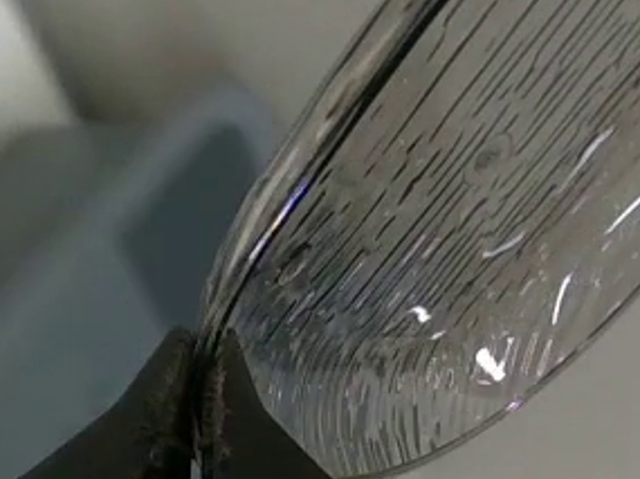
depth of the spot at pixel [32, 140]: 48 centimetres
farther from lens, the spot at pixel [454, 212] or the spot at pixel [30, 369]: The spot at pixel [30, 369]
distance from camera to the spot at pixel [266, 70]: 44 centimetres
measured depth of the spot at pixel [638, 417]: 49 centimetres
the spot at pixel [636, 100] range from camera: 17 centimetres
depth of the spot at pixel [474, 136]: 15 centimetres
the spot at pixel [636, 100] to the spot at pixel [32, 140] dist: 38 centimetres
the spot at pixel [638, 417] to the spot at pixel [454, 212] dist: 37 centimetres
